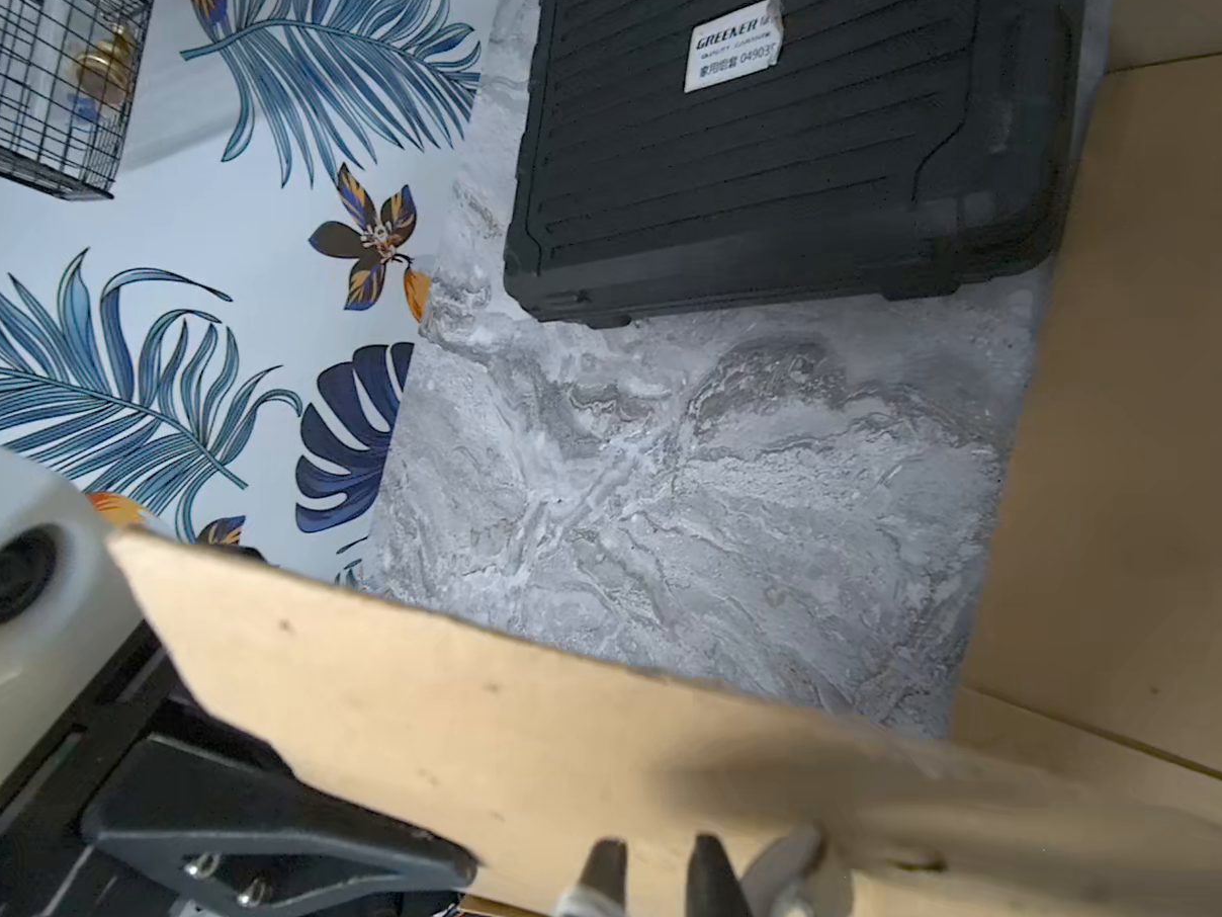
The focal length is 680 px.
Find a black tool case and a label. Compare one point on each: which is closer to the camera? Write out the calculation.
Black tool case: pixel (864, 168), depth ≈ 34.4 cm
Label: pixel (735, 42), depth ≈ 40.3 cm
Depths: 34.4 < 40.3
Closer to the camera: black tool case
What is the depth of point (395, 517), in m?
0.696
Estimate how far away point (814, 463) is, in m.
0.425
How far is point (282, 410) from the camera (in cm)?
68.2
